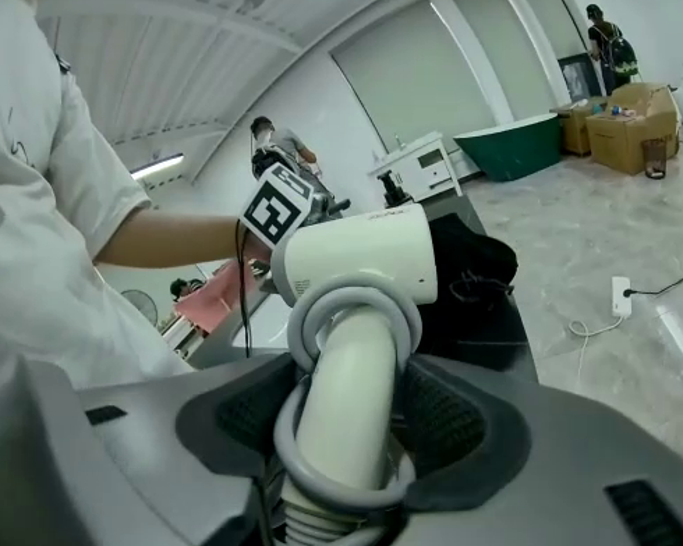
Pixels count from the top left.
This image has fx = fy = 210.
Operator: need distance the point at [530, 332] to the point at [246, 116]
(Unit: m) Return JSON.
Robot: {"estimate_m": 4.65}
Operator: How much distance separates the camera from the point at [204, 94] (m)? Return JSON.
Robot: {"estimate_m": 2.03}
Operator: Is the point at [273, 308] more remote from the camera than the point at [246, 116]? Return JSON.
Robot: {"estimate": false}
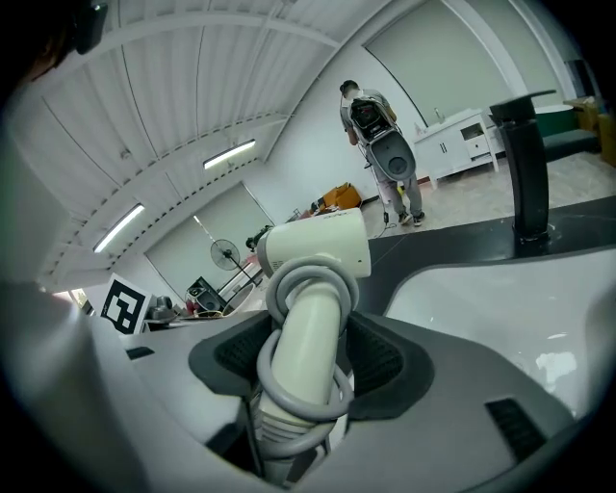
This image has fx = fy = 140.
Operator: need distance the point at [327, 118] to the point at [417, 131]
(Unit: m) Return JSON.
Robot: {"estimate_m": 1.78}
Operator: How much distance separates the camera from the point at [281, 112] (m)? Return JSON.
Robot: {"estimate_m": 2.74}
Operator: Is the point at [219, 286] more remote from the camera than the point at [327, 118]? Return JSON.
Robot: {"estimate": true}
